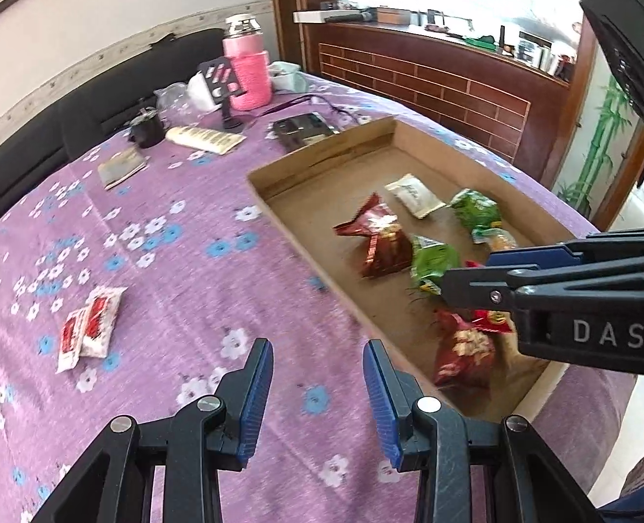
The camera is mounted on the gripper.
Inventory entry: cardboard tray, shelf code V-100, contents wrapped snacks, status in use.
Query: How much farther off is the spot at x=316, y=54 than the red-and-white packets at pixel x=90, y=327 in centimetres?
Result: Roughly 102.1 cm farther from the camera.
Query: how about the spot at x=442, y=313, is it farther than 10 cm from the camera
Write 1 for yes and 0 for no.
Result: 1
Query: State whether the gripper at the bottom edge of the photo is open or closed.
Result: Open
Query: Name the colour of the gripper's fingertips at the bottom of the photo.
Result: Blue
Query: So how far is the purple desk at pixel x=185, y=273 from the red-and-white packets at pixel x=90, y=327 in centimetres?
Result: It comes to 10.8 cm.
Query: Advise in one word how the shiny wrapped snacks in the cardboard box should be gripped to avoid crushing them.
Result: Gently
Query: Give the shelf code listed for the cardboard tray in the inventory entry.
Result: V-100
Query: Is it the spot at x=305, y=127 or the purple desk at pixel x=185, y=273 that's closer to the camera?
Result: The purple desk at pixel x=185, y=273 is the nearer one.
